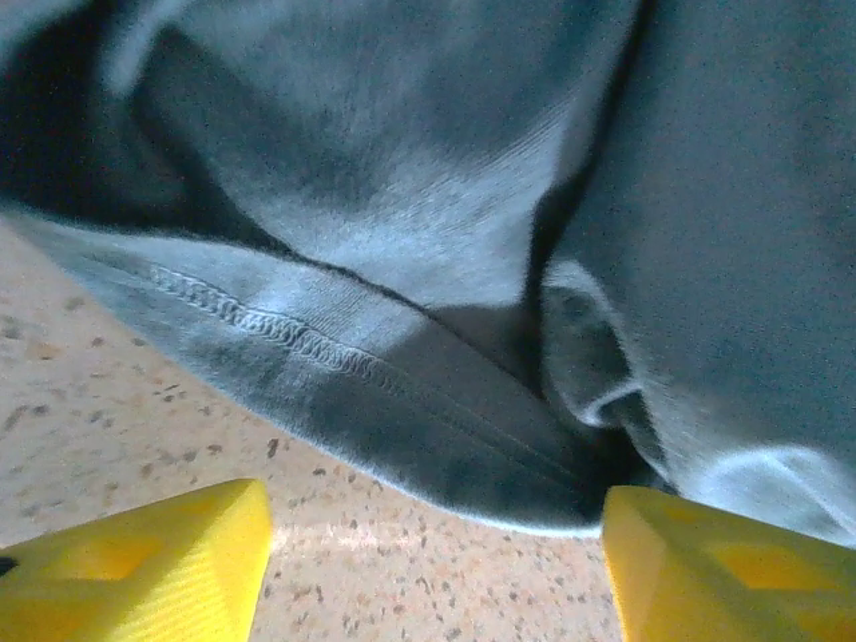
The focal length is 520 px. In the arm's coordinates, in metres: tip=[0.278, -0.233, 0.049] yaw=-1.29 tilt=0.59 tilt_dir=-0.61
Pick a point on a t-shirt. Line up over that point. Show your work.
T-shirt: at (308, 341)
Spot straight below the gripper: (374, 454)
Offset right in the picture ≈ -0.015 m
Offset up in the picture ≈ 0.028 m
Picture right, in the arm's axes = (cos(yaw), sin(yaw)) = (cos(-1.29), sin(-1.29)) = (0.277, -0.961)
Picture up, in the arm's axes = (-sin(yaw), cos(yaw)) = (0.961, 0.277)
Move = offset right × picture right + offset up × picture up = -0.015 × (0.277, -0.961) + 0.028 × (0.961, 0.277) = (0.023, 0.022) m
Target = tip + move = (0.278, -0.233) + (0.023, 0.022) = (0.301, -0.211) m
Length of the move = √(0.023² + 0.022²) = 0.032 m
Lined up before moving (within 0.02 m)? 0.032 ≥ 0.02, so no
